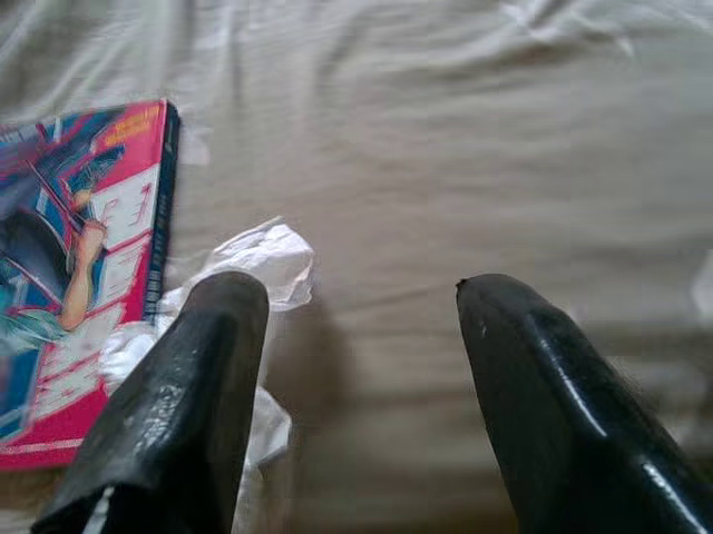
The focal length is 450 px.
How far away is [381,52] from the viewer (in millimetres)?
316

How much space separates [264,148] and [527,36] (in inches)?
7.91

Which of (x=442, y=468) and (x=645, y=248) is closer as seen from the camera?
(x=442, y=468)

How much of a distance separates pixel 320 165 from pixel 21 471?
0.222 m

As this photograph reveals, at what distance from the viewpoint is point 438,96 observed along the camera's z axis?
0.971 feet

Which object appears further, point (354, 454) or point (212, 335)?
point (354, 454)

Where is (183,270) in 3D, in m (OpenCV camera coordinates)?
(-0.098, 0.005, 0.251)

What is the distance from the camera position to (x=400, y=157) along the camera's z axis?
277mm

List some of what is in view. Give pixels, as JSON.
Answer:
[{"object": "crumpled clear plastic wrapper", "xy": [261, 260]}]

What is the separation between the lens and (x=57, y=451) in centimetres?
20.9

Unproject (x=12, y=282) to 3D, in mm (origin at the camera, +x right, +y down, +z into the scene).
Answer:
(-193, 11, 249)

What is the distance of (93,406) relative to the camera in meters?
0.215

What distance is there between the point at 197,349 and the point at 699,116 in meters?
0.329

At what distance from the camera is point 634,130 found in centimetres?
27.3

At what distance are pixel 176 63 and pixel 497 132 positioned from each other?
0.761ft

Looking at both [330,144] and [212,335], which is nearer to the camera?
[212,335]

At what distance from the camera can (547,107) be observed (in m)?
0.287

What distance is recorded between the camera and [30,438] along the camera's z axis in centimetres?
21.3
